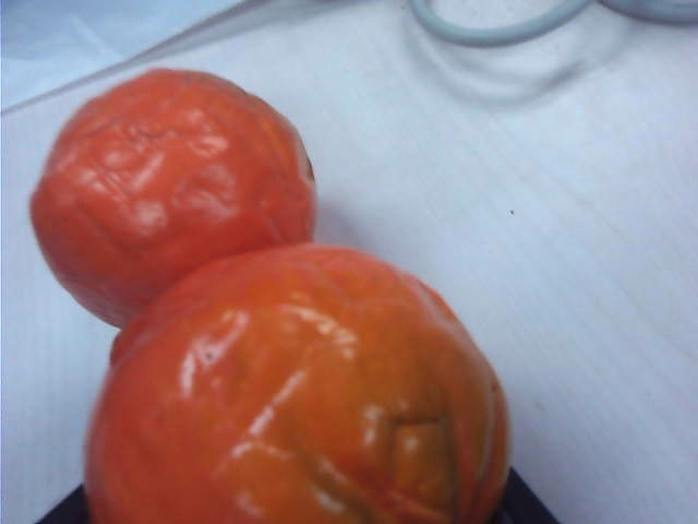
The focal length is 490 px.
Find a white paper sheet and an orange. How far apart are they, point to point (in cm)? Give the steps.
White paper sheet: pixel (57, 40), depth ≈ 22.7 cm
Orange: pixel (176, 174), depth ≈ 11.2 cm
Difference across the image ≈ 12.6 cm
Depth difference = 22.7 - 11.2 = 11.5 cm
Distance = √(difference across the image² + depth difference²) = √(12.6² + 11.5²) = 17.1 cm
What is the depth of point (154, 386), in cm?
7.0
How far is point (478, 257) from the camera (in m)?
0.168
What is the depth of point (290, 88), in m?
0.208
